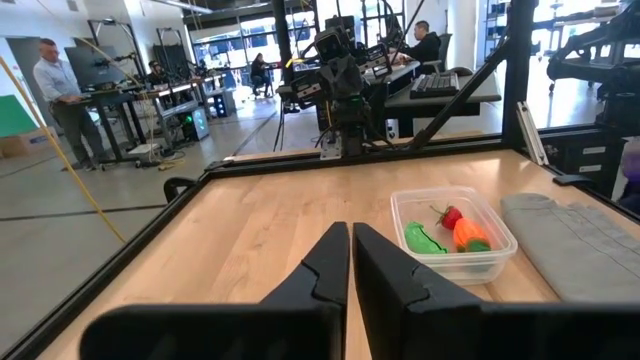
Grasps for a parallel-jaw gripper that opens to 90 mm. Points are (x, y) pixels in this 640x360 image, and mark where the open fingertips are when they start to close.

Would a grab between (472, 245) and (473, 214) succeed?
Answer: No

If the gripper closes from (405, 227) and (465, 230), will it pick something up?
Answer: No

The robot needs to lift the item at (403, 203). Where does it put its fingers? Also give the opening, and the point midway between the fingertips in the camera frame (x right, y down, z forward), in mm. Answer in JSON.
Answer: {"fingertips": [[382, 247], [417, 245]], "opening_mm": 45, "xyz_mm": [100, 83, 421]}

